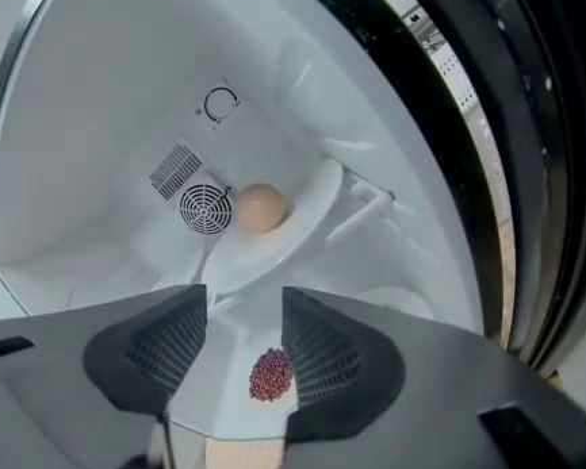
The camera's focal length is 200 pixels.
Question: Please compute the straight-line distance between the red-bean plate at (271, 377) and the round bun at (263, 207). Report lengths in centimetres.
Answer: 28.7

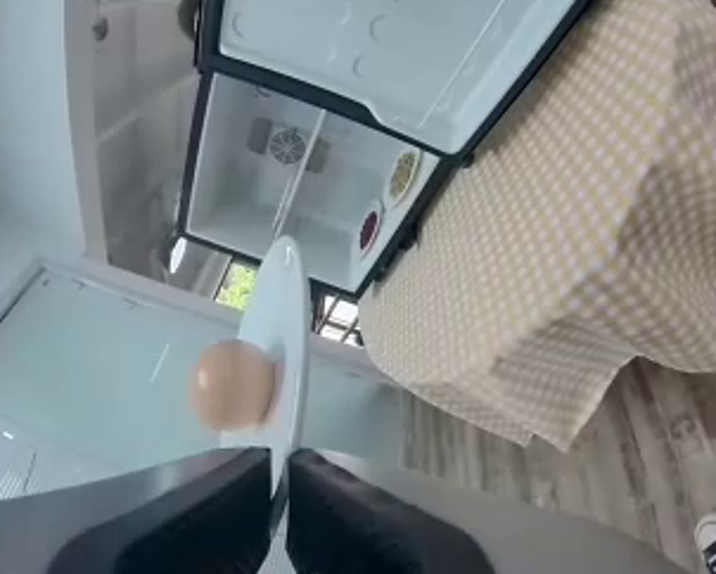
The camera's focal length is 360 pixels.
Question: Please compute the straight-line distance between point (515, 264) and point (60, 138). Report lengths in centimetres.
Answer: 204.6

